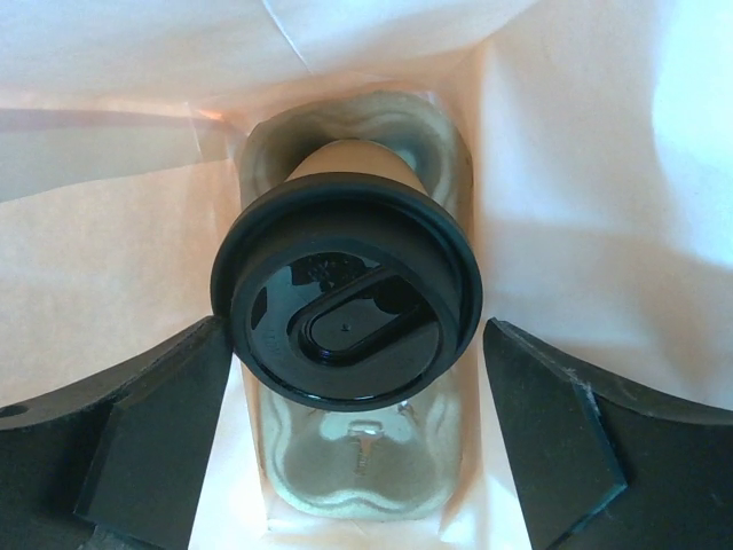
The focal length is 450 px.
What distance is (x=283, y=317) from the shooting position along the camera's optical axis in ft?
0.44

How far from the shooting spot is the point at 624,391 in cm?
8.8

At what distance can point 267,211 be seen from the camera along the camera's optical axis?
12.8 centimetres

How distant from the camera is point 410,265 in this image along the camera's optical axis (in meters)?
0.12

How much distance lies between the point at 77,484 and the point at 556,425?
0.09 metres

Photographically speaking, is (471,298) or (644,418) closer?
(644,418)

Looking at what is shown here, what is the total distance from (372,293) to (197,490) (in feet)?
0.23

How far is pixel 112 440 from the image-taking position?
0.257 ft

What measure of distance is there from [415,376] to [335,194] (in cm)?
6.1

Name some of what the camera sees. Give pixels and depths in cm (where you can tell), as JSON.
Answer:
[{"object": "paper bag", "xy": [573, 172]}, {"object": "takeout coffee", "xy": [344, 304], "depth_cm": 13.3}]

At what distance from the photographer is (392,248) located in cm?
12.1

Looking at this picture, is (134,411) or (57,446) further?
(134,411)

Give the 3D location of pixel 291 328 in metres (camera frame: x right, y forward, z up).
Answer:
(-0.023, 0.136, -0.015)

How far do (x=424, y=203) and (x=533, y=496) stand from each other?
3.19 inches

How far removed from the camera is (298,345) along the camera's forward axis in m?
0.14

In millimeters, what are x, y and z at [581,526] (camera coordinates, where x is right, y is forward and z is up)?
(41, 86, -48)

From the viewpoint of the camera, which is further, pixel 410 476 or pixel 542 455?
pixel 410 476

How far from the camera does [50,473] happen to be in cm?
6.3
